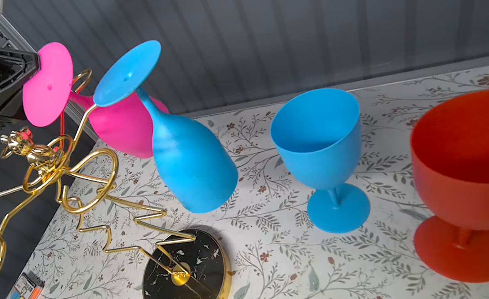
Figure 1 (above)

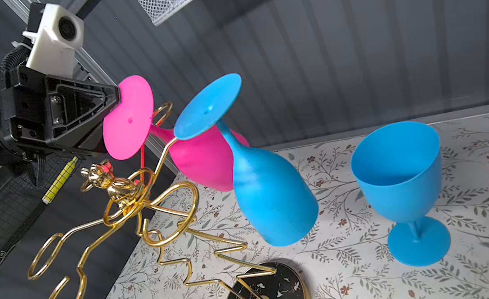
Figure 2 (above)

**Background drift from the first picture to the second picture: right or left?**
right

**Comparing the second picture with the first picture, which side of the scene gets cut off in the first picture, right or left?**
left

